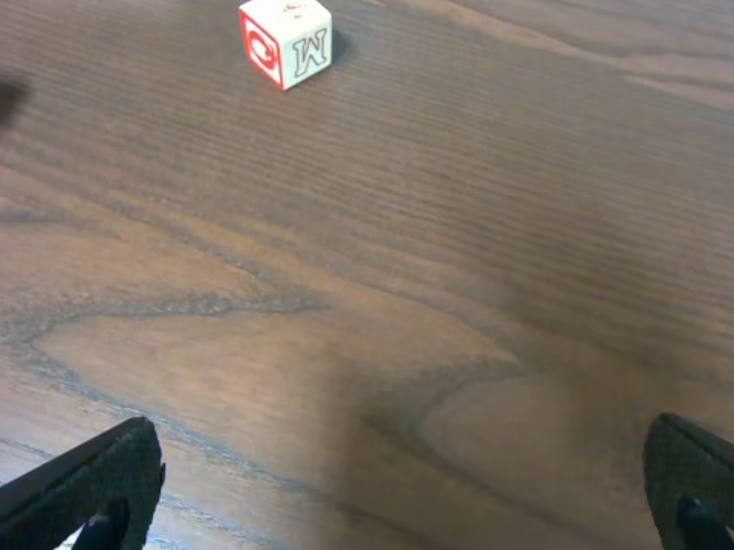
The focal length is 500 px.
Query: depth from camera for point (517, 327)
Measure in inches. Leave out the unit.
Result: 7.7
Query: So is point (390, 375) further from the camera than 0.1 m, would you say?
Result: yes
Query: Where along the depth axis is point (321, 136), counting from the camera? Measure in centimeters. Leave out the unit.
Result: 23.1
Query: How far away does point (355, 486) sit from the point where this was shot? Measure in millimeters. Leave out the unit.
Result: 168
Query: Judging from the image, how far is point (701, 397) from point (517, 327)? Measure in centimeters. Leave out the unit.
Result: 7.7
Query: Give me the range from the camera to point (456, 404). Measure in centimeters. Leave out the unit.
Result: 18.1
